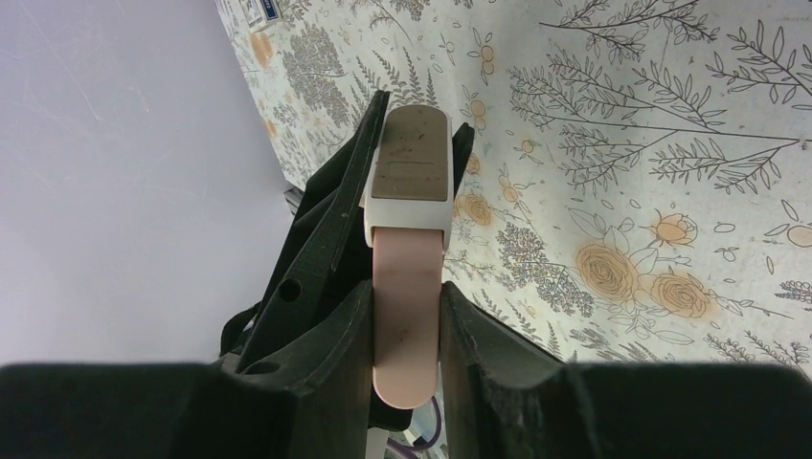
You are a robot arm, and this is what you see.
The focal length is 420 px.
Operator: Robot, how far forward along the gripper's axis is the stapler located at column 411, row 163 from your fingertips? A rough figure will do. Say it as you would aloud.
Robot: one inch
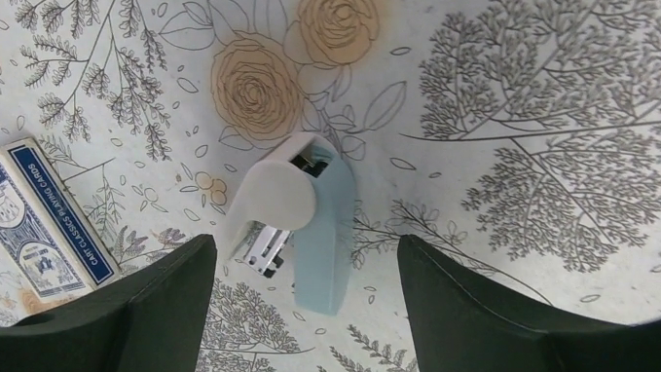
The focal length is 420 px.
Operator: Robot, how far forward along the gripper's axis is the blue playing-card box located at column 33, row 224 from your fingertips? A rough figure will do. Say it as you would aloud.
Robot: two inches
